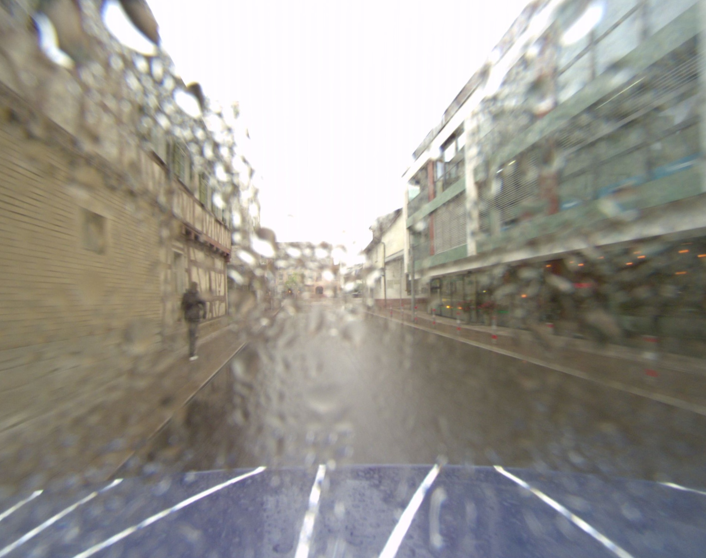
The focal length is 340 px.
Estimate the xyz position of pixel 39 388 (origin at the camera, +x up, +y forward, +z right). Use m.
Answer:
(-1.35, 3.83, -3.90)

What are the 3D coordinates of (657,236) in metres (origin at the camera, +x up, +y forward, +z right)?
(0.82, 7.41, 6.00)

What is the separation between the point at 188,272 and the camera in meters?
10.1

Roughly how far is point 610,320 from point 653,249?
219 centimetres

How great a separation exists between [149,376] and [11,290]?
10.6 ft

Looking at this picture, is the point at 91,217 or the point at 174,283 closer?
the point at 91,217

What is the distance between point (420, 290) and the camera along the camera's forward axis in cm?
2841

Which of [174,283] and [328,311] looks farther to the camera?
[328,311]

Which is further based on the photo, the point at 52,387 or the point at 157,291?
the point at 157,291

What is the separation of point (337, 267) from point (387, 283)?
46.6 meters

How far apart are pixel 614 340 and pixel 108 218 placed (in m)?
12.5

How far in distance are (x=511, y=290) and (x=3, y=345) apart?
48.5 feet

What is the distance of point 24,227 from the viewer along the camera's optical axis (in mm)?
3773

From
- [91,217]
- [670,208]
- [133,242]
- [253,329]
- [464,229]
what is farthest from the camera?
[464,229]

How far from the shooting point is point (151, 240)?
7.24 m

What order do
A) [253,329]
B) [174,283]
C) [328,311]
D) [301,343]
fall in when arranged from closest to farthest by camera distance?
1. [174,283]
2. [301,343]
3. [253,329]
4. [328,311]

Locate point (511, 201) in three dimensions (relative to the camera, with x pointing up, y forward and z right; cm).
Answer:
(260, 1222, 527)

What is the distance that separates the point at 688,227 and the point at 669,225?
0.34m

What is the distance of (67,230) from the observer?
4532 mm

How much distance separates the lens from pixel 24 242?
12.3ft

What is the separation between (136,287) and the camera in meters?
6.52

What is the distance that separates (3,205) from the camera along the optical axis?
3521 millimetres

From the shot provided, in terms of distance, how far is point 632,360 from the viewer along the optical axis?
8.23 metres
